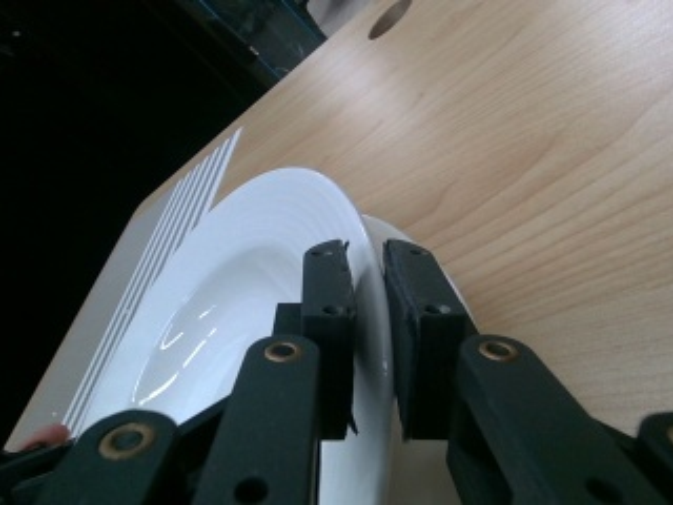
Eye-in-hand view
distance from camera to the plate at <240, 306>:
21.3 centimetres.
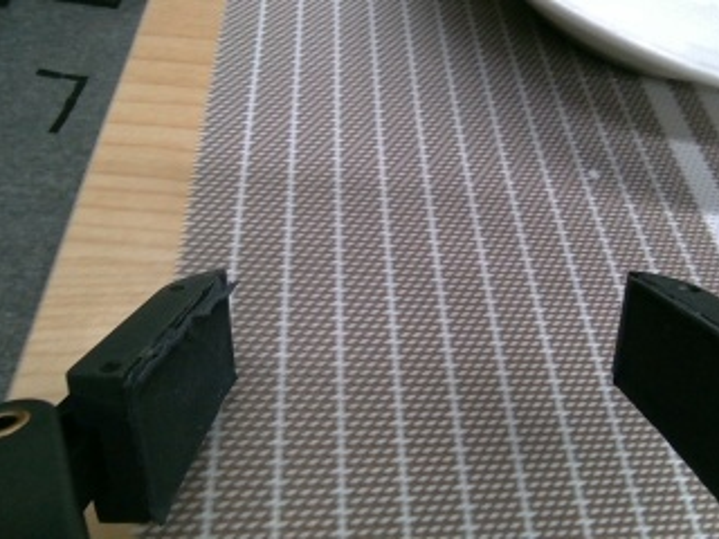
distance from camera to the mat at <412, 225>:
13.3 centimetres.
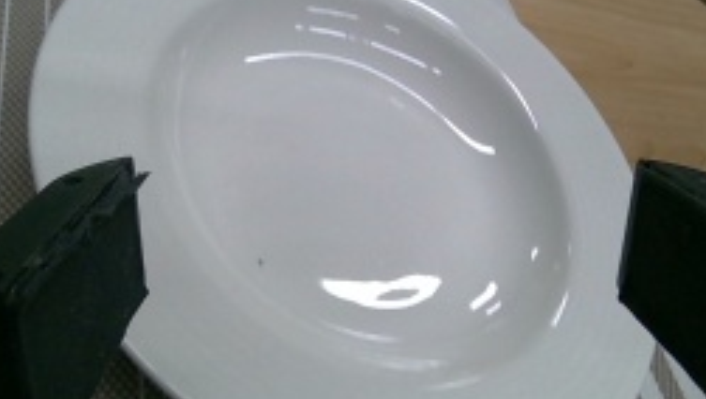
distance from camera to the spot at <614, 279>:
20.7 centimetres.
